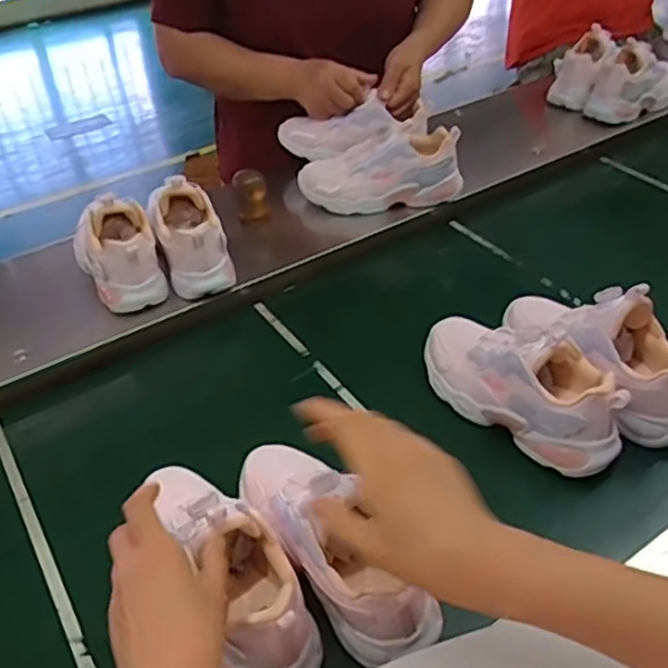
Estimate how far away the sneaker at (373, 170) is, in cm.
94.3
